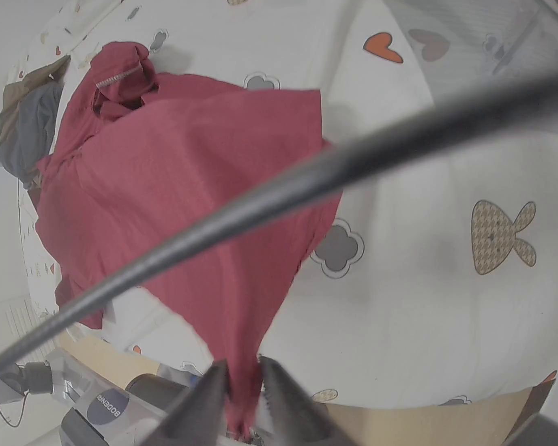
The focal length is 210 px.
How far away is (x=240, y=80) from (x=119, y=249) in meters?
0.26

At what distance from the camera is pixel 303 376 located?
18.9 centimetres

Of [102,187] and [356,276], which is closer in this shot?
[356,276]

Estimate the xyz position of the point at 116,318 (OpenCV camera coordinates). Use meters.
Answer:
(-0.297, 0.167, 0.289)

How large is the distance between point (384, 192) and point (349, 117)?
7.0 cm

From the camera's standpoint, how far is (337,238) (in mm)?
179

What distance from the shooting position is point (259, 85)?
201 millimetres

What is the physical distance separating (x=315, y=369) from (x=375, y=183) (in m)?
0.19

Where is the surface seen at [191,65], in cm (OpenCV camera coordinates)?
(-10.3, -20.7, 22.7)

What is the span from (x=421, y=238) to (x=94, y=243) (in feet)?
1.38

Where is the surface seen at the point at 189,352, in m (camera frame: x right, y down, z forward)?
(-0.121, 0.177, 0.237)

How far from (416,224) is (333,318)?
0.11 m

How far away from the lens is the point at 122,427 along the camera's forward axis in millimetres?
143

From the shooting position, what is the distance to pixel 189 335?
0.763ft

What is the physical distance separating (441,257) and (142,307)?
1.223 feet

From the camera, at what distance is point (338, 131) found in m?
0.18

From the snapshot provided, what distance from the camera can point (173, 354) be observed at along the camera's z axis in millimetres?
247

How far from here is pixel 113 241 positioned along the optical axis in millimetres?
242

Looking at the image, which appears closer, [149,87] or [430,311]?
[430,311]

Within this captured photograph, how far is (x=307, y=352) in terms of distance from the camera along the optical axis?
0.614 feet

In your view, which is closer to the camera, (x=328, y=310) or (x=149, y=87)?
(x=328, y=310)
